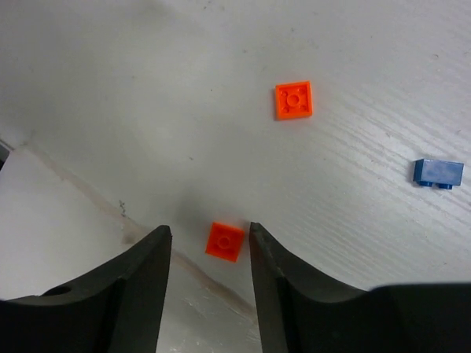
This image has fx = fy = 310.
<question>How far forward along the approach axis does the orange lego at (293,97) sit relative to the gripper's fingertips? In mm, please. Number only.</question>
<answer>47</answer>
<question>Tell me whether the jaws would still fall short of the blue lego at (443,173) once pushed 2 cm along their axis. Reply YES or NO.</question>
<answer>NO</answer>
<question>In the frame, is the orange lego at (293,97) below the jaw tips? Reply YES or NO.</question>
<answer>NO</answer>
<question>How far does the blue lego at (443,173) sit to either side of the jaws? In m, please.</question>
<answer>right by 0.100</answer>
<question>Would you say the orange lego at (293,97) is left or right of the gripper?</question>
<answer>right</answer>
